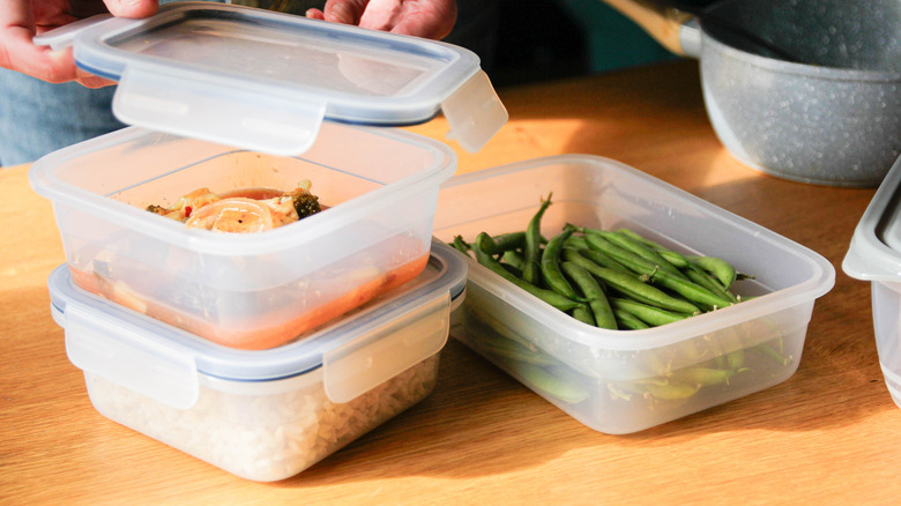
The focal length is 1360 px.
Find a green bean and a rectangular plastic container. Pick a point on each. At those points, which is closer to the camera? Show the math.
Green bean: pixel (632, 285), depth ≈ 67.7 cm
Rectangular plastic container: pixel (245, 265), depth ≈ 54.4 cm
Depths: 54.4 < 67.7
Closer to the camera: rectangular plastic container
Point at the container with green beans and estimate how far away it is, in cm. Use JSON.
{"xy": [625, 290], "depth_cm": 68.0}
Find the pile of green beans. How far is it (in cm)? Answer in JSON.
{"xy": [605, 274], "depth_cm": 68.9}
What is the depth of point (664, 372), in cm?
61.0
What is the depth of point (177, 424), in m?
0.593
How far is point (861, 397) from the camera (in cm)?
65.0
